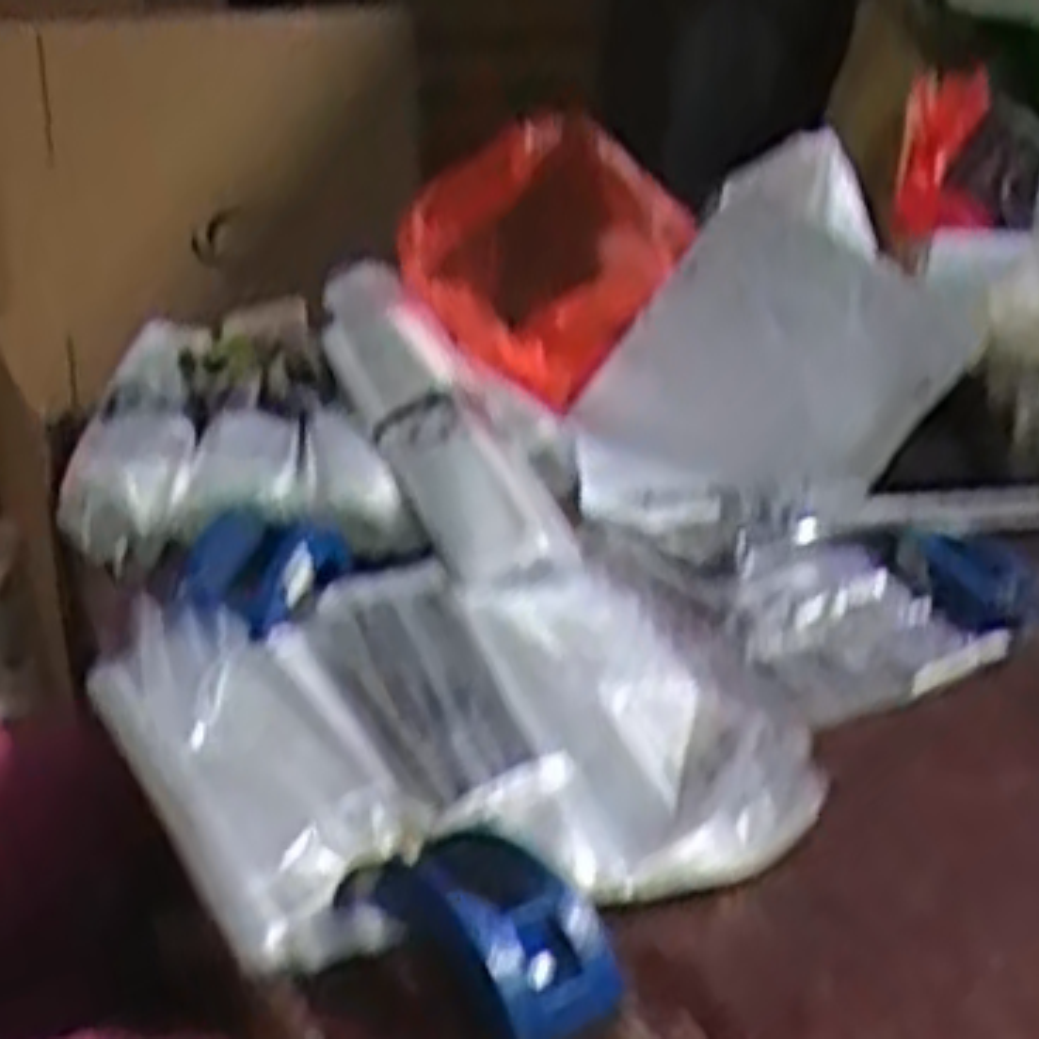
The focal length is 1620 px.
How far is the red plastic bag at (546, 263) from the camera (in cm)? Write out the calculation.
Opposite edges: (620, 142), (463, 351)
Physical size ≈ 19.5 cm
Size in the image = √((620 - 463)² + (351 - 142)²) = 261 px
Depth = focal length × physical size / size in the image = 1620 × 19.5 / 261 = 121.0 cm
